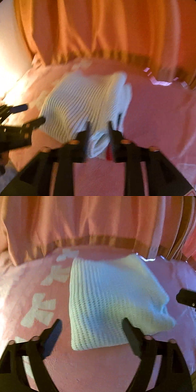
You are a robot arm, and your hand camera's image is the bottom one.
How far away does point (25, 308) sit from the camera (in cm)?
20.5

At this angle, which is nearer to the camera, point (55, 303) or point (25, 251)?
point (55, 303)

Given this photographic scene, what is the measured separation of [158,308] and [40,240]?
0.486 meters

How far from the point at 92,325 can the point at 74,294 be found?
65 millimetres

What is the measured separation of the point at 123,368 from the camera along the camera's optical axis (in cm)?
13.4

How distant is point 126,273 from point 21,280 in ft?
1.200

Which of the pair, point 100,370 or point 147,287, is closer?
point 100,370

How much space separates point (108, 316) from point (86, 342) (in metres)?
0.054

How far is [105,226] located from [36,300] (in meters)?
0.400

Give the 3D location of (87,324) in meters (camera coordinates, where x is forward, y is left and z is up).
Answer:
(0.141, 0.016, -0.047)

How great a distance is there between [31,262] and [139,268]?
442mm

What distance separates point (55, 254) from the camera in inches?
15.39

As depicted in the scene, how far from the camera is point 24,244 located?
11.02 inches

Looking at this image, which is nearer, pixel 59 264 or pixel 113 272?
pixel 113 272

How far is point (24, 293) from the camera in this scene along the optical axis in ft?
0.779

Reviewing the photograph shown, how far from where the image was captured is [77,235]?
36.0 cm

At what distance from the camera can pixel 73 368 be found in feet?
0.431

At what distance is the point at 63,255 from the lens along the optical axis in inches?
15.24

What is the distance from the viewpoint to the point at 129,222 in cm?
31.9

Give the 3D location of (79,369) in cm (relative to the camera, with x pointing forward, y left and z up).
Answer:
(13.2, 3.1, -14.2)

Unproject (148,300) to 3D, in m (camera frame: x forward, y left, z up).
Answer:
(0.163, -0.097, -0.013)

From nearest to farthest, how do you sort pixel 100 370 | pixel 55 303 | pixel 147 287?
pixel 100 370
pixel 147 287
pixel 55 303

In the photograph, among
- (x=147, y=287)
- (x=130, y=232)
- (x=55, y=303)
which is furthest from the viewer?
(x=130, y=232)
